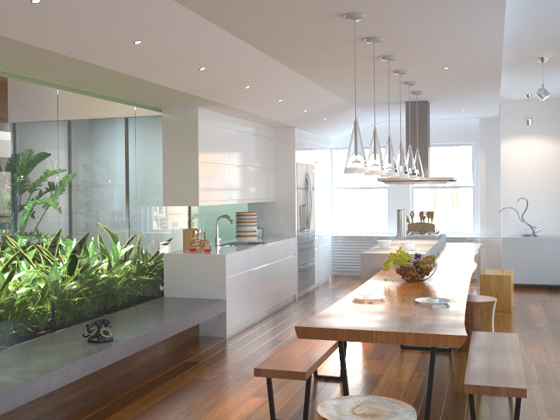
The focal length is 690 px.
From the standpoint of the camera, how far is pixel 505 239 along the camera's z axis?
989 cm

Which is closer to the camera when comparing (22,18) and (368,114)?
(22,18)

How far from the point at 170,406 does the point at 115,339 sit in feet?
2.23

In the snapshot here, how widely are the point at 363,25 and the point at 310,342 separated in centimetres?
218

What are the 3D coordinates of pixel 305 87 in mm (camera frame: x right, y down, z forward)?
(259, -1258, 7056)

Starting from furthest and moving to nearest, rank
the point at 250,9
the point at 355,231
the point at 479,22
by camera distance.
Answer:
the point at 355,231 → the point at 479,22 → the point at 250,9

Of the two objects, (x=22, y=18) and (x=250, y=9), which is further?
(x=250, y=9)

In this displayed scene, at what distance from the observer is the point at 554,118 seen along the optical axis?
10.0 metres

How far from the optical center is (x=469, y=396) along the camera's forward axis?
390cm

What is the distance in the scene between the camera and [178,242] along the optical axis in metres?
7.28

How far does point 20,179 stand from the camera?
483 centimetres

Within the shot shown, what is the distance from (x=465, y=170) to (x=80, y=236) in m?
7.25

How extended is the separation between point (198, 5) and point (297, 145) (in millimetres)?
5236

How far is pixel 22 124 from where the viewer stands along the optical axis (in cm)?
484

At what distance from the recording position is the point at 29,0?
3.32 metres

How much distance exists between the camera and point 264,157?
28.6 feet

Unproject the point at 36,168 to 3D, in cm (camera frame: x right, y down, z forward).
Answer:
(-178, -30, 500)

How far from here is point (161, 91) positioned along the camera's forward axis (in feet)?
18.6

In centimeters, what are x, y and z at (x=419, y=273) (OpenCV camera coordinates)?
(107, 48, 531)

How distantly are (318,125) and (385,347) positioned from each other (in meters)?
4.07

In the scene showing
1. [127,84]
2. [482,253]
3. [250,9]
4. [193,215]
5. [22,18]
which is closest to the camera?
[22,18]

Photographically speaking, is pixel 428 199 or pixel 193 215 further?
pixel 428 199

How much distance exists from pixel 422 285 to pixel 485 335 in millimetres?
578
